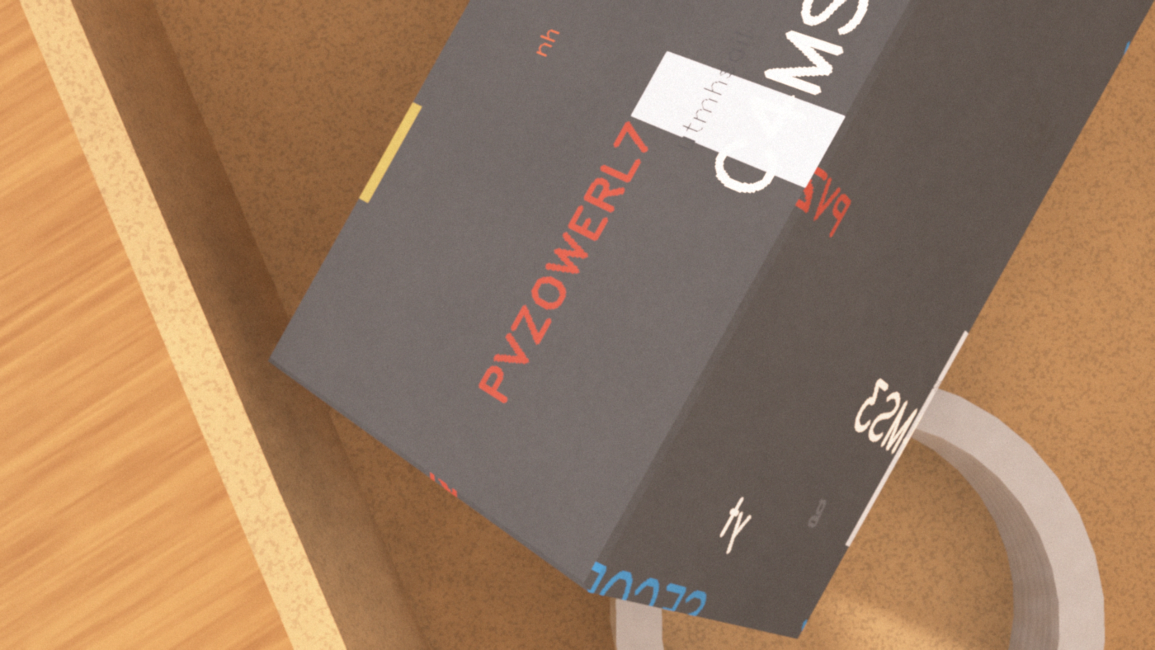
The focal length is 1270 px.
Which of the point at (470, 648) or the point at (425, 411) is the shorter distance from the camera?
point at (425, 411)
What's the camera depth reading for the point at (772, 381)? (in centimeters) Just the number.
17.3
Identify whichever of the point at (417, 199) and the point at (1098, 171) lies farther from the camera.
point at (1098, 171)
